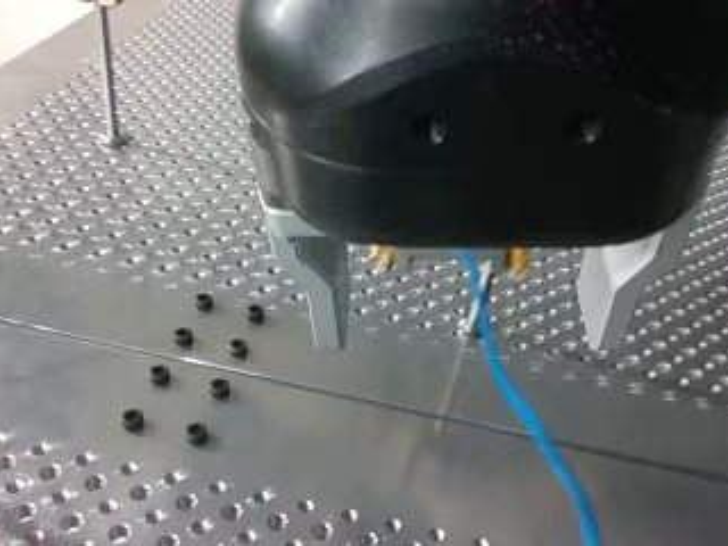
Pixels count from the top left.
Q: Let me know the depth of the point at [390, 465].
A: It's roughly 33.2 centimetres from the lens.
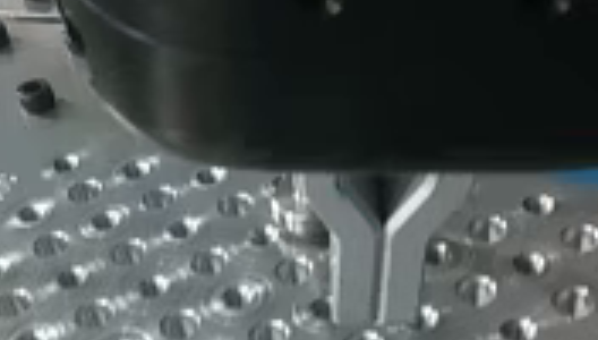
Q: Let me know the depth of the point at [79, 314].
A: It's roughly 22.4 centimetres from the lens.
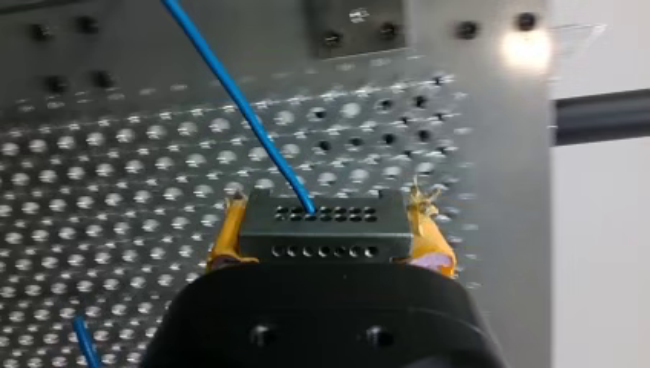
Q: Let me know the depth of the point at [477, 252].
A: It's roughly 29.0 centimetres from the lens.
